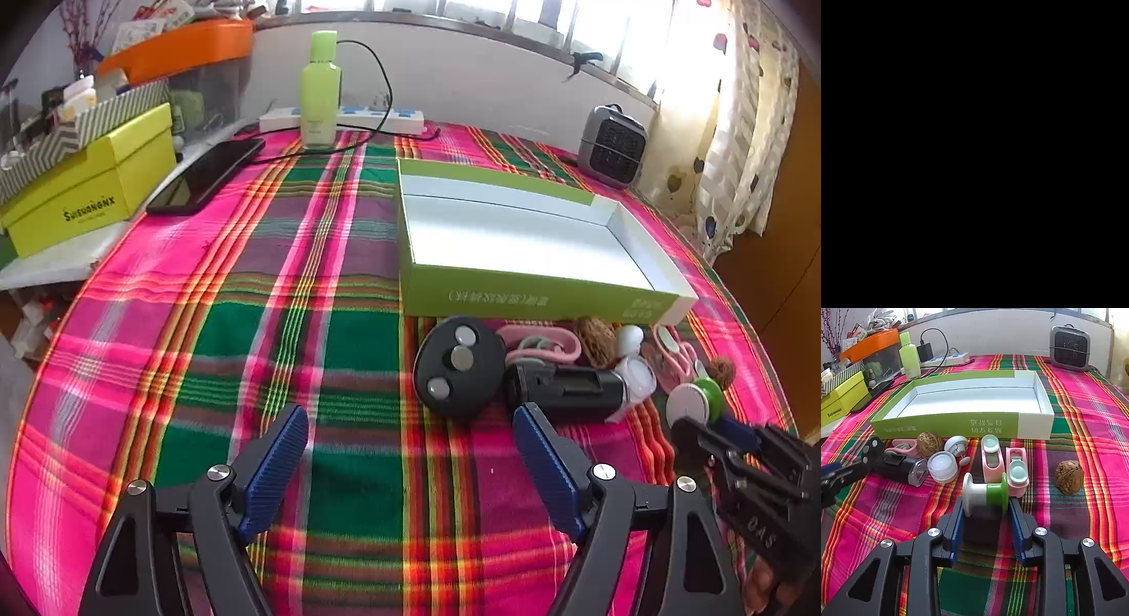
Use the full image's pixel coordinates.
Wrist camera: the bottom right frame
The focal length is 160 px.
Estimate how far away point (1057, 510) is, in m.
0.119
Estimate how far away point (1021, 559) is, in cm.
6.8
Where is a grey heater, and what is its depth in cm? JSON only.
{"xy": [1069, 348], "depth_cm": 30.6}
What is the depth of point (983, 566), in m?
0.097
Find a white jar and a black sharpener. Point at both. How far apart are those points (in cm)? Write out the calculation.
White jar: at (942, 467), depth ≈ 14.0 cm
Black sharpener: at (900, 469), depth ≈ 14.0 cm
Offset across the image ≈ 4.4 cm
Depth offset = 14.0 − 14.0 = 0.0 cm
Straight-line distance = √(offset across the image² + depth offset²) = √(4.4² + 0.0²) = 4.4 cm
